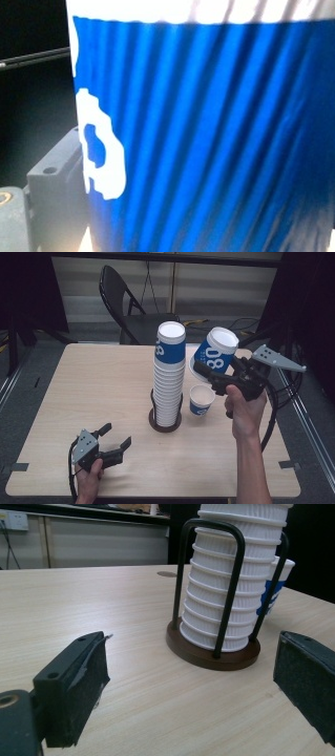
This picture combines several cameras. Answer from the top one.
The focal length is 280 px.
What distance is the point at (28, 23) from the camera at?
1170mm.
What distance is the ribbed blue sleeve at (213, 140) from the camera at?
48mm.
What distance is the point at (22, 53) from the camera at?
1171mm.
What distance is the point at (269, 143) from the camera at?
48mm.
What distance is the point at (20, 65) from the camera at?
1172mm.
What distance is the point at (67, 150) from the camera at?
79mm.
